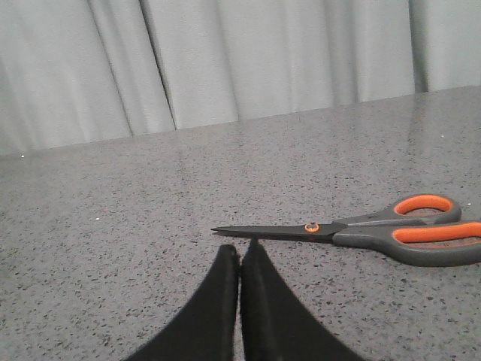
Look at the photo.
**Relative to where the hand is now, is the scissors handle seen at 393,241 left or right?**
The scissors handle seen at 393,241? right.

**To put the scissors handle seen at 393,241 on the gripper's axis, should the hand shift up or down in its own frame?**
It's down.

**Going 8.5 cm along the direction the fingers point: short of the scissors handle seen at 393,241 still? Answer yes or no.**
Yes

